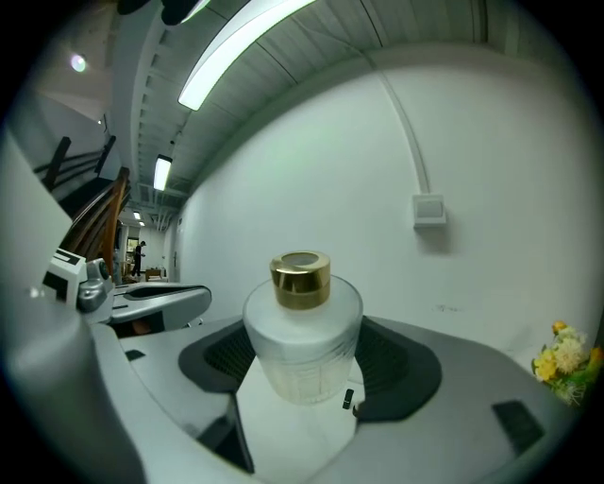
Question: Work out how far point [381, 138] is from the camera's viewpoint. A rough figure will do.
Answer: 416 mm.

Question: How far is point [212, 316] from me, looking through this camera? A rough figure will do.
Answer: 1067 mm.

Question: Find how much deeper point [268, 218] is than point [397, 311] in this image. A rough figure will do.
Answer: 369 mm.

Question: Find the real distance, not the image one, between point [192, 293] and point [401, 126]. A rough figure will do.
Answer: 718 mm.

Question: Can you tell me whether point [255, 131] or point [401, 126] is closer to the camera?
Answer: Point [401, 126].

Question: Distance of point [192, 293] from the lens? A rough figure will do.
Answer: 113 mm.

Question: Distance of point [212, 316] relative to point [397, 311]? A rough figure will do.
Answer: 1384 mm.

